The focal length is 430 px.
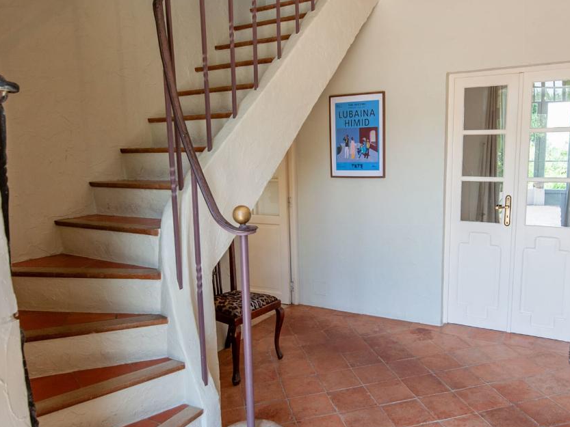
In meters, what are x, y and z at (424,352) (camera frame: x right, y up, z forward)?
(1.08, -1.06, 3.18)

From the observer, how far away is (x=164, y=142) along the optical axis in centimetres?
325

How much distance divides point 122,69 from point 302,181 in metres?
1.80

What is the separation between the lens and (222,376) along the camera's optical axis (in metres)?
2.95

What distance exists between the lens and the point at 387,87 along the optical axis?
3.62 metres

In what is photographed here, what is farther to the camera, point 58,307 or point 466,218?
point 466,218

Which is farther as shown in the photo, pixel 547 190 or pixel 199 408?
pixel 547 190

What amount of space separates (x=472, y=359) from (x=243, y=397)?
1.65 metres

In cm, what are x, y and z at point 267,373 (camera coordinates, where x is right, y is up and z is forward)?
(-10, -110, 299)

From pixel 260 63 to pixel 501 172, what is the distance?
2.03 meters

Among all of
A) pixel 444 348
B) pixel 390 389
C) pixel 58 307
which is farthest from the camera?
pixel 444 348

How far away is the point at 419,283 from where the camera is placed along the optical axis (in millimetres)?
3670

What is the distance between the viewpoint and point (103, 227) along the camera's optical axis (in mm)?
2395

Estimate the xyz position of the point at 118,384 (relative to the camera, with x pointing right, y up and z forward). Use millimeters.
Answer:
(-650, -687, 1818)

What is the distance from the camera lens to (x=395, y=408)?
2494 millimetres

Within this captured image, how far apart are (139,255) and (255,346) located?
1511mm

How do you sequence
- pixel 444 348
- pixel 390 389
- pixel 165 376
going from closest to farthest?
pixel 165 376, pixel 390 389, pixel 444 348

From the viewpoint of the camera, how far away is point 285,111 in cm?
259

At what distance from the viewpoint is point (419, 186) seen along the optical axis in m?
3.56

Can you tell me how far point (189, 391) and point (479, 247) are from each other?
2.55m

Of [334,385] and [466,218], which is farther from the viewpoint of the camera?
[466,218]

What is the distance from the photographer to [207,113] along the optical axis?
215cm

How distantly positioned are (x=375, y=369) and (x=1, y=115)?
8.76 feet
